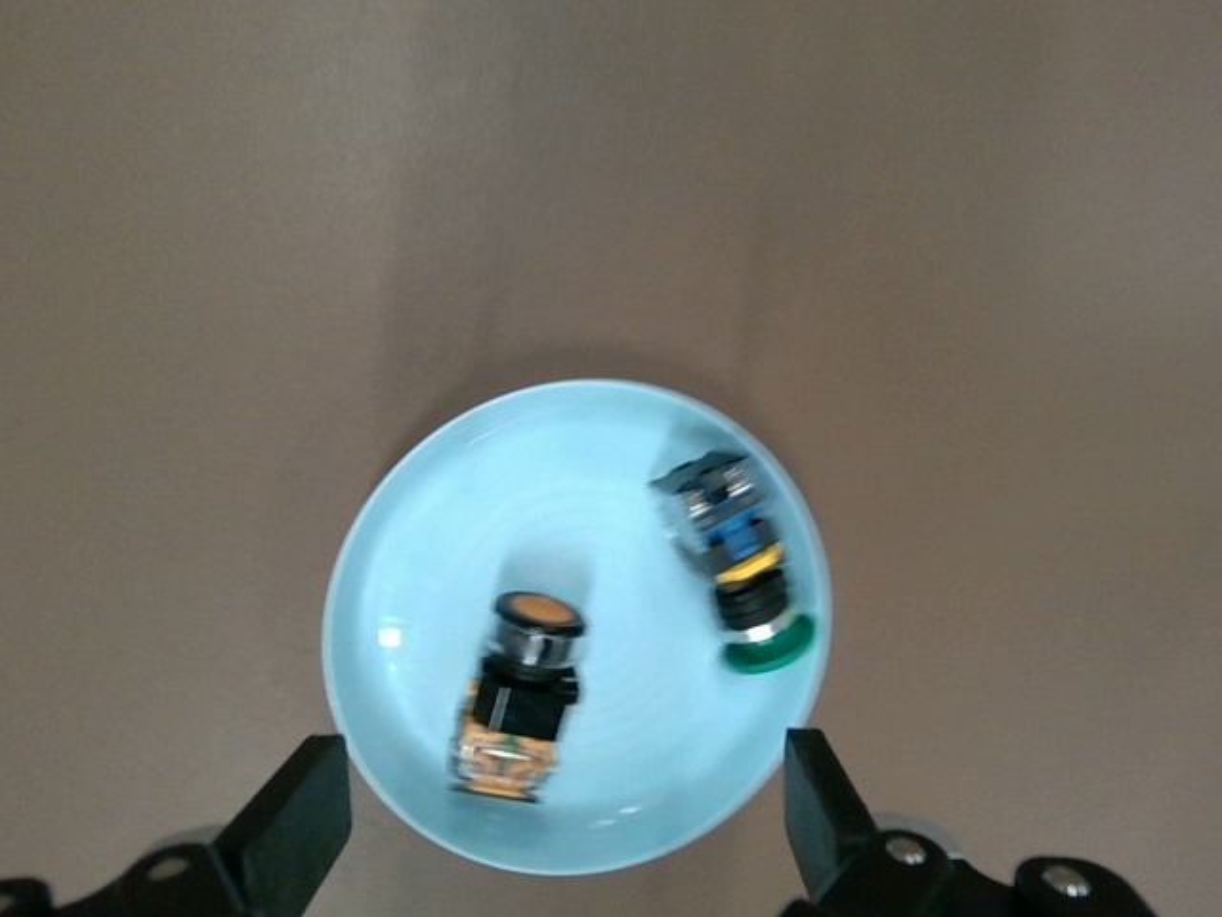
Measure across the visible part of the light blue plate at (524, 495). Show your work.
True size: about 18.5 cm
Edges: (470, 413), (684, 842)
Apparent size = sqrt((684 - 470)^2 + (842 - 413)^2) = 479 px
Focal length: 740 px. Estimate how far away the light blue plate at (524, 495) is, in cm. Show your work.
Depth = focal length * true size / apparent size = 740 * 18.5 / 479 = 28.6 cm
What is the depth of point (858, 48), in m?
0.285
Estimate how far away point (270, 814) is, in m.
0.119
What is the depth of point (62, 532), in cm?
24.8
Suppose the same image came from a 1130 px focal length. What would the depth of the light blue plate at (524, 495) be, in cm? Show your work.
Depth = focal length * true size / apparent size = 1130 * 18.5 / 479 = 43.6 cm
